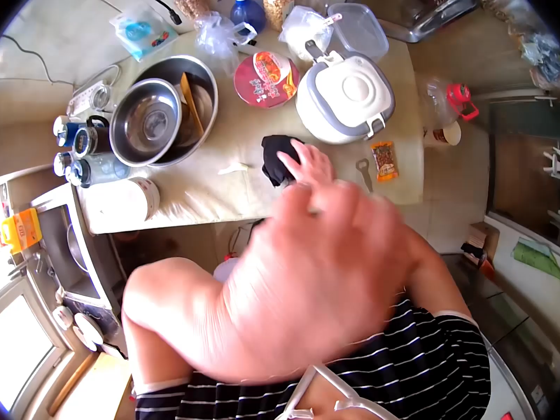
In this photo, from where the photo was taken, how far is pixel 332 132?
0.431 metres

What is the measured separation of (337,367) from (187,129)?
583 mm

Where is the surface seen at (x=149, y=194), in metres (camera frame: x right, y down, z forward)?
(-0.339, -0.044, 0.488)

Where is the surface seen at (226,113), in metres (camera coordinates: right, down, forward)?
(-0.138, -0.250, 0.508)

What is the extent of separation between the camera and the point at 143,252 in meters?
1.675

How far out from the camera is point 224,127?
51.8cm

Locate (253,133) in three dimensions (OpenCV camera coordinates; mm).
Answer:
(-67, -195, 521)

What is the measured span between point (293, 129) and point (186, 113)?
0.919 ft

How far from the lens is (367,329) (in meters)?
0.084

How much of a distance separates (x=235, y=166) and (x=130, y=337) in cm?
45.5

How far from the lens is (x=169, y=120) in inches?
17.01

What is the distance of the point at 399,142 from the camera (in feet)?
1.687

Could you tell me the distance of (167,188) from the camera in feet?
1.838

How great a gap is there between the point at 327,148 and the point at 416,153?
0.274m

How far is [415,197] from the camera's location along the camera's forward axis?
1.827 feet

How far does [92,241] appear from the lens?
0.597 meters
